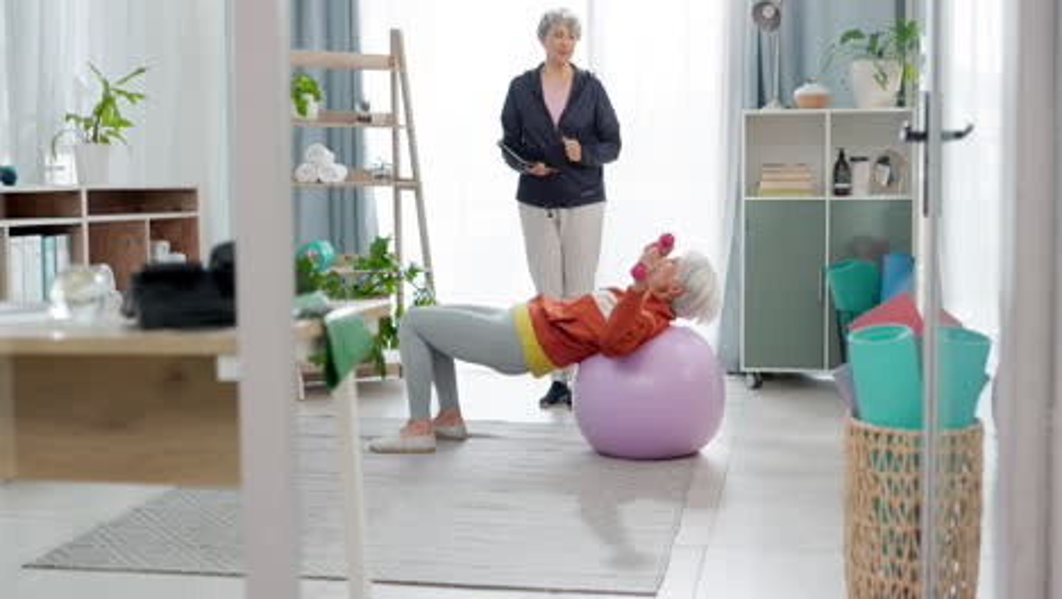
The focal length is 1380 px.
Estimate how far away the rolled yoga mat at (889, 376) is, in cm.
258.0
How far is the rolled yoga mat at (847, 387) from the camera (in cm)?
276.0
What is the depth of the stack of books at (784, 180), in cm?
588.3
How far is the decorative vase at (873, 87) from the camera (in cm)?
580.5
